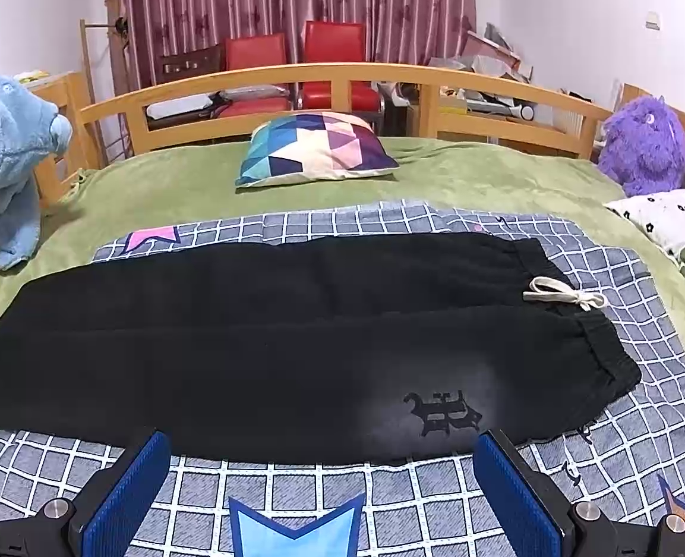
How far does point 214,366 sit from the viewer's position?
0.346 m

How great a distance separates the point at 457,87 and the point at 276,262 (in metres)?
0.892

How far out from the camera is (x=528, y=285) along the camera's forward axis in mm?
461

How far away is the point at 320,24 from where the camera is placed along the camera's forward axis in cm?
181.8

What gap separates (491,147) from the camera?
1.081 meters

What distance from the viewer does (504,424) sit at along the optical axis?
0.307m

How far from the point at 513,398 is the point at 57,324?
1.974ft

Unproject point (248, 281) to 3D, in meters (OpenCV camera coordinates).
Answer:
(-0.125, 0.003, 0.481)

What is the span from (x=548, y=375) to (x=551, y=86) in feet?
6.456

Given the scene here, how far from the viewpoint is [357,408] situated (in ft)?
1.060

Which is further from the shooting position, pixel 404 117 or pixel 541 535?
pixel 404 117

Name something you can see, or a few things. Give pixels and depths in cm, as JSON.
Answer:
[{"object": "checked sheet", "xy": [433, 517], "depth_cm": 24.4}]

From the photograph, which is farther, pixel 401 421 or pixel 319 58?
pixel 319 58

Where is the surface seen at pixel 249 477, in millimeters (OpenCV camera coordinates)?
(-79, 169, 273)

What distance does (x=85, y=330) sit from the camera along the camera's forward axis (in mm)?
410

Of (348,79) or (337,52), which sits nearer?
(348,79)

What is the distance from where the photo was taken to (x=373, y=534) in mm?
235

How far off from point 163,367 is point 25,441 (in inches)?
8.05
